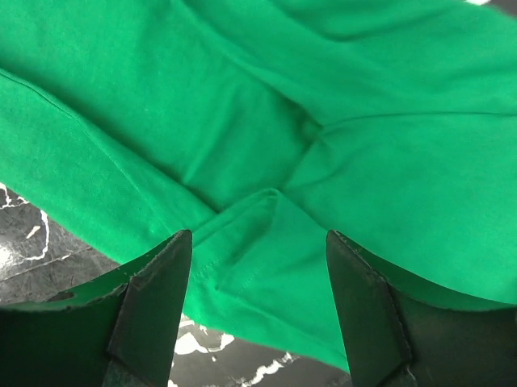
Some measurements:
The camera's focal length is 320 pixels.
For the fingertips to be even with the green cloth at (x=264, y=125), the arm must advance 70 millimeters.
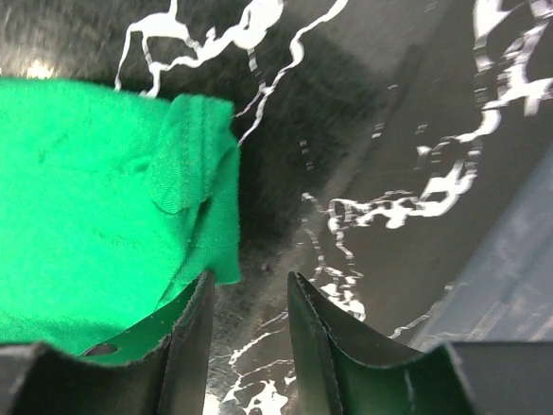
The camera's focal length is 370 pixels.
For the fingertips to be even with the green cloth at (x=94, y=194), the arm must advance 22 millimeters.
